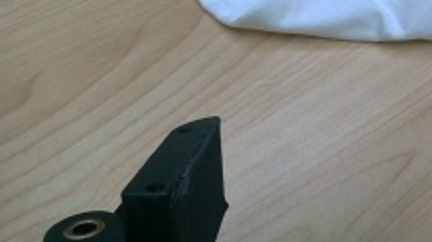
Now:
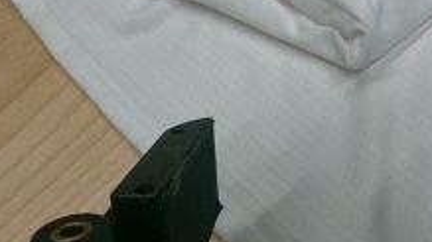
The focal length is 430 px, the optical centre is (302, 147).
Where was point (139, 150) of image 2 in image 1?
[245, 104]
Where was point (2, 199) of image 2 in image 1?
[146, 128]
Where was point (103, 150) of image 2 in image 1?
[219, 102]
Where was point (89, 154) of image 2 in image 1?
[209, 104]
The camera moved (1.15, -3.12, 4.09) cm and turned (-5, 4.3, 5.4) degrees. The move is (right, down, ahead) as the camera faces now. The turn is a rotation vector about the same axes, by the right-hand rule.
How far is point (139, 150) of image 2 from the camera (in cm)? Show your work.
Match in image 1: (245, 104)
Lens distortion: small
Without the rotation = (245, 104) rotated by (5, -4.3, -5.4) degrees = (205, 72)
Parallax in y = 72 - 150 = -78 px
Pixels from centre = 72 - 147 = -75 px
Depth = (focal length * move down - pixels from centre * move ahead) / parallax = (430 * (-3.12) - (-75) * 4.09) / (-78) = (-1341.6 - (-306.75)) / (-78) = -1034.85 / (-78) = 13.3 cm
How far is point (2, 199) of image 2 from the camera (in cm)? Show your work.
Match in image 1: (146, 128)
Lens distortion: small
Without the rotation = (146, 128) rotated by (5, -4.3, -5.4) degrees = (104, 106)
Parallax in x = 104 - 2 = 102 px
Pixels from centre = 104 - 302 = -198 px
Depth = (focal length * move right - pixels from centre * move ahead) / parallax = (430 * 1.15 - (-198) * 4.09) / 102 = (494.5 - (-809.82)) / 102 = 1304.32 / 102 = 12.8 cm
